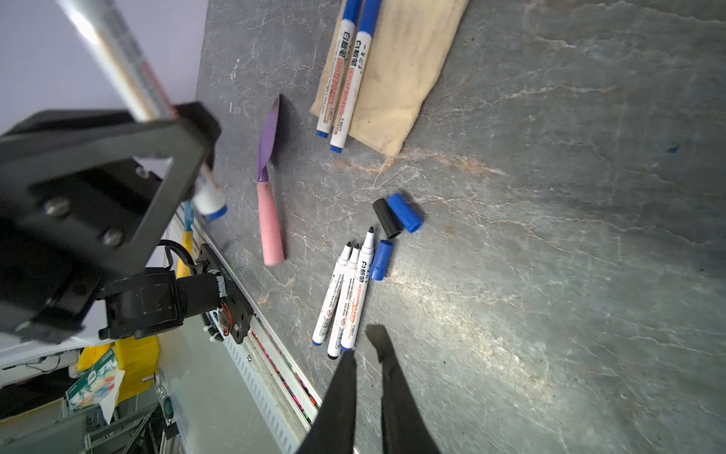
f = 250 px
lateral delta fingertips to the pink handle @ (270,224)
Left by 12.0 cm.

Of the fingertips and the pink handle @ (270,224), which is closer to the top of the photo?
The pink handle @ (270,224).

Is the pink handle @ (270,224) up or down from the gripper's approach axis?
Down.

